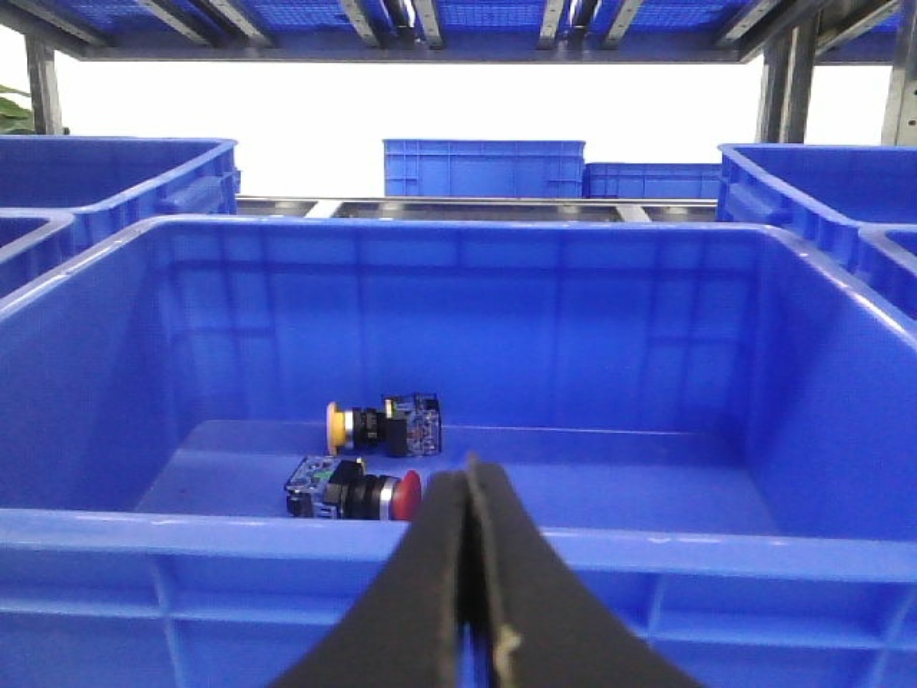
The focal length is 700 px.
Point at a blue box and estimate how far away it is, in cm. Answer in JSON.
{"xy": [421, 168], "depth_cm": 153.1}
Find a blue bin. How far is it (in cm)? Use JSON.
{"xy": [609, 179], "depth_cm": 182.2}
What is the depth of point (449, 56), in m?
2.04
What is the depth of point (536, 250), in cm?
47.7
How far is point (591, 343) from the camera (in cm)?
50.2
